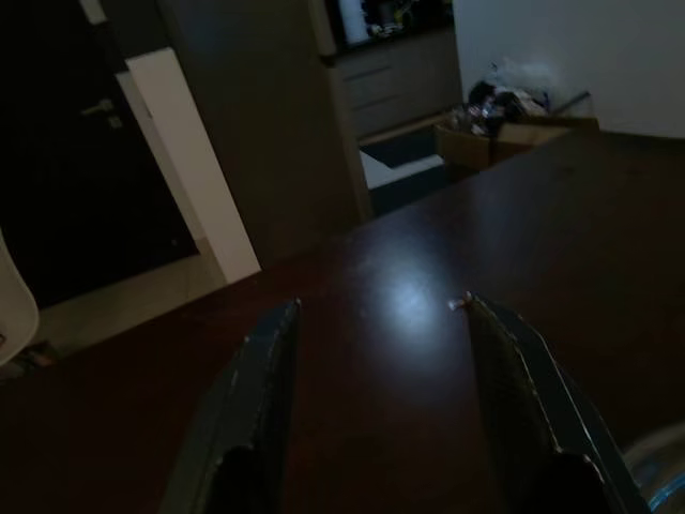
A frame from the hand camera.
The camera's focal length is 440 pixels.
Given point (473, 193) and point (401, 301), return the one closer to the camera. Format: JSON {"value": "point (401, 301)"}
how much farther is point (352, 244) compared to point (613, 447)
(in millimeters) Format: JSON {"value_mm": 487}
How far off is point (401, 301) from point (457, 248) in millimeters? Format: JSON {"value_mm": 107}
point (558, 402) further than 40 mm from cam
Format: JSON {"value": true}
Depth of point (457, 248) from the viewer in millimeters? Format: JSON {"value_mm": 487}
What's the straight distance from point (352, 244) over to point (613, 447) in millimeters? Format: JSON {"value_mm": 490}
